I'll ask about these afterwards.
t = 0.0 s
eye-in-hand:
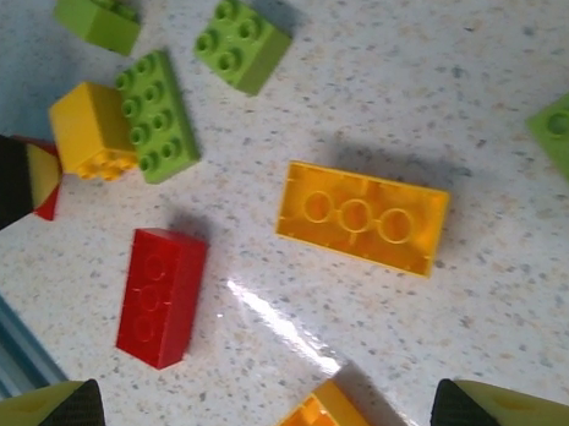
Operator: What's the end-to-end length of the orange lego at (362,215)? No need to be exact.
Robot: 6 cm
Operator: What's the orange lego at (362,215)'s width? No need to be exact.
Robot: 3 cm
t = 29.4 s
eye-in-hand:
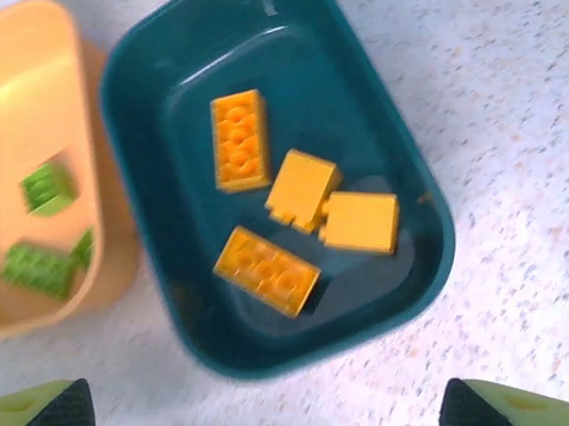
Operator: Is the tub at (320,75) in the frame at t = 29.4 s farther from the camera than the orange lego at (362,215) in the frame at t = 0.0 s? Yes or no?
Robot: Yes
